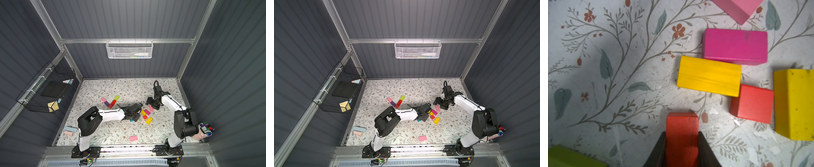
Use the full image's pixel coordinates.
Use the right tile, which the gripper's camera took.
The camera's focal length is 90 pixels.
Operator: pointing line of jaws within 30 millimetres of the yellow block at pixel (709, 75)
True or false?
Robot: False.
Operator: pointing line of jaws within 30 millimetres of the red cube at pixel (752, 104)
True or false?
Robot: False.
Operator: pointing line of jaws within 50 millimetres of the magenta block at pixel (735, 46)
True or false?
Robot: False.
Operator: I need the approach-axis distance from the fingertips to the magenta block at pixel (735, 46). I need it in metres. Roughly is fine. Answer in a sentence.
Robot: The fingertips would draw level with the magenta block at pixel (735, 46) after a forward move of 0.03 metres.
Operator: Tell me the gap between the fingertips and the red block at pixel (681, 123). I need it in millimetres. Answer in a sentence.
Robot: Right now, the red block at pixel (681, 123) is 21 millimetres from the gripper tips.
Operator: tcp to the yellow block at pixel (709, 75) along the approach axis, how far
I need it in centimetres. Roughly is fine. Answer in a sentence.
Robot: In the gripper's forward direction, the gap from the tips to the yellow block at pixel (709, 75) measures 2 centimetres.
